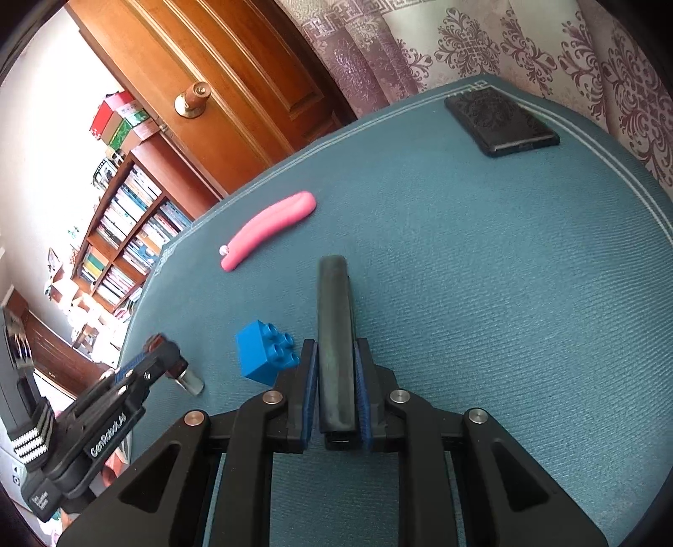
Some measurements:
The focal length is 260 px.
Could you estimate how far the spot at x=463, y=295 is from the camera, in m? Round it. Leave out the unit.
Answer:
0.12
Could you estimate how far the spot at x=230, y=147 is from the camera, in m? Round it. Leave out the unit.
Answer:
0.49
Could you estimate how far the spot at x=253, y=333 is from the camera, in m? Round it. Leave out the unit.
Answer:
0.14
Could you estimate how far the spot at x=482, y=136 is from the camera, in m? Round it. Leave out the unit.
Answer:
0.17
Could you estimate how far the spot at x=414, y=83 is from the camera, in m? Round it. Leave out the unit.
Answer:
0.31
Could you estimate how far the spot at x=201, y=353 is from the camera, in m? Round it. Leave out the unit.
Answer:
0.22
